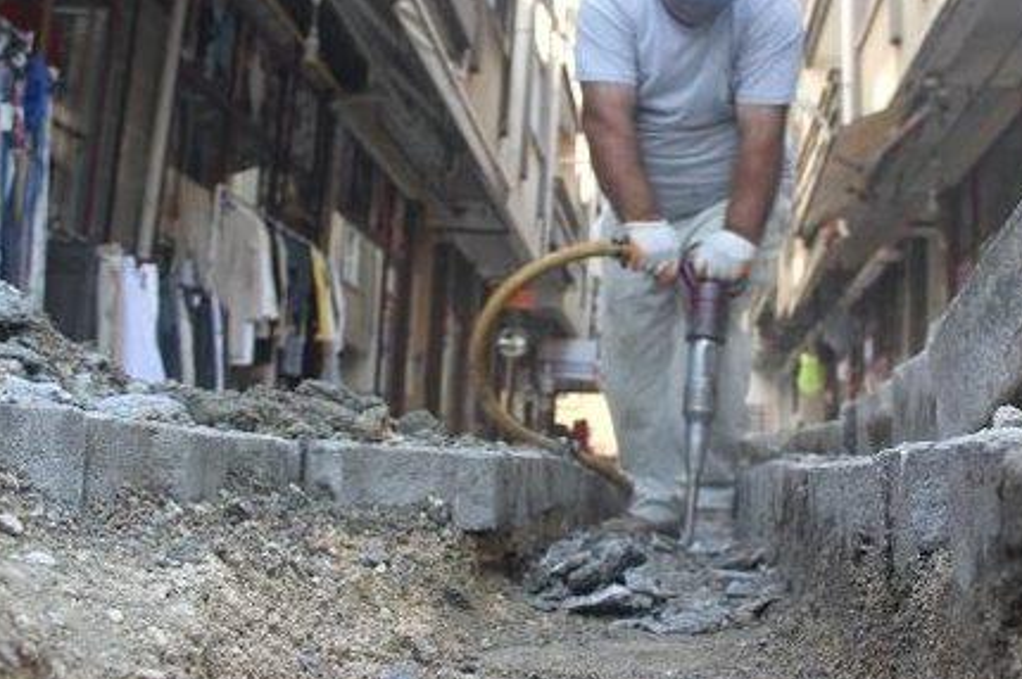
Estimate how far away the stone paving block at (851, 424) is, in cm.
490.2
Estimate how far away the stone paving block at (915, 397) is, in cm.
337.5
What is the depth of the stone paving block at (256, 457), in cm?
251.2
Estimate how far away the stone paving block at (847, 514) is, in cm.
245.1
